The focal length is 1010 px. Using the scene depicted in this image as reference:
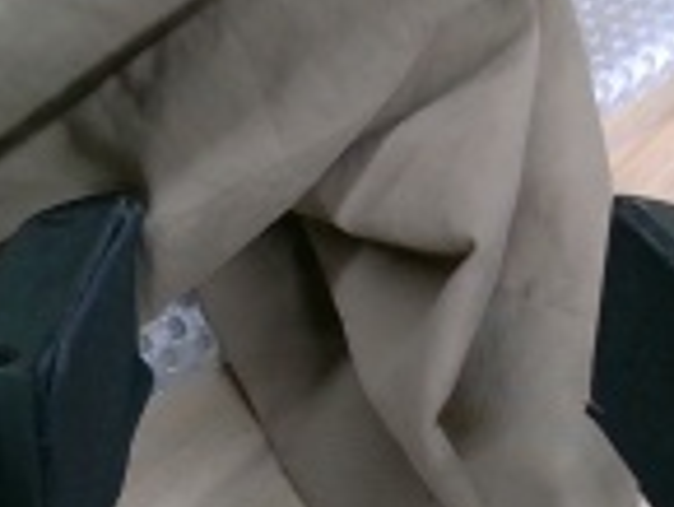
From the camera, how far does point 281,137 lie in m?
0.095

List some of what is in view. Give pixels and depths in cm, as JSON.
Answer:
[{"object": "garment", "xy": [439, 365], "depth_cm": 11.1}]

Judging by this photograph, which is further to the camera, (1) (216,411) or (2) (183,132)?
(1) (216,411)

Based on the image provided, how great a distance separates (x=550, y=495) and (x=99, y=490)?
0.197ft

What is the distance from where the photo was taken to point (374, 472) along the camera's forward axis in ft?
0.439

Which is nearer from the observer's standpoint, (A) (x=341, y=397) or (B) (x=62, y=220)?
(B) (x=62, y=220)

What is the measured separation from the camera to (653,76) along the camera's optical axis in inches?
6.46

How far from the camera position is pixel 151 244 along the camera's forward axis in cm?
9.8

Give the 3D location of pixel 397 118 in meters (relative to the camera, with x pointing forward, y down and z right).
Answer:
(0.100, -0.013, 0.006)

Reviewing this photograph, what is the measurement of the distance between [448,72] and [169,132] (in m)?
0.028

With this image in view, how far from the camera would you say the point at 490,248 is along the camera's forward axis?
0.106 meters

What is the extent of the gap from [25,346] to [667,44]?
13.0cm

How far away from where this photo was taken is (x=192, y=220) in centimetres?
9.7

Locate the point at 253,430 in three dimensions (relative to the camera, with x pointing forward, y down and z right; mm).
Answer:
(136, 24, -11)

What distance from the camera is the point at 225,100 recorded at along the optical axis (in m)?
0.096

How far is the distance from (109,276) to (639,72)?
10.8cm

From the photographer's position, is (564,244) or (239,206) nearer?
(239,206)

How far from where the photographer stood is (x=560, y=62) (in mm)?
125
